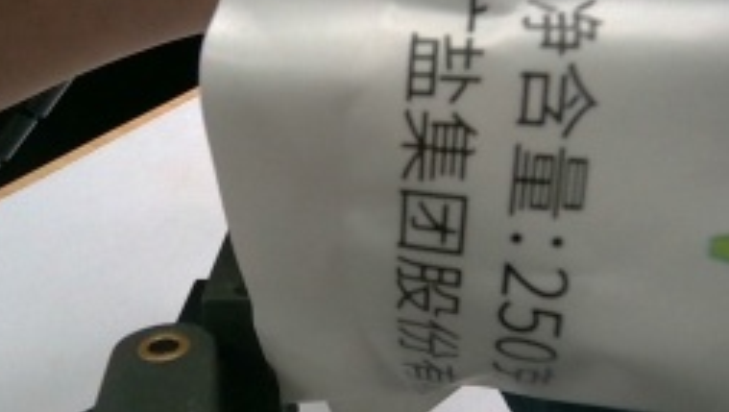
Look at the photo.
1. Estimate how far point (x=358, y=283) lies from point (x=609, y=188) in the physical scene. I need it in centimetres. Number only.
2.7
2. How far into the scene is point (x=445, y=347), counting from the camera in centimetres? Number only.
6.8
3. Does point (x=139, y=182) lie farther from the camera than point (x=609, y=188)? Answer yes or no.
Yes.
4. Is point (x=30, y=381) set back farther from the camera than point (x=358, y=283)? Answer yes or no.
Yes.
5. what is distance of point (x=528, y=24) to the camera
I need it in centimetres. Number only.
5.5
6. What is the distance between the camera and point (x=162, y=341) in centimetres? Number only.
7.3
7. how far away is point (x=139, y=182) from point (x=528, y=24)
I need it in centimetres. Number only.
34.8
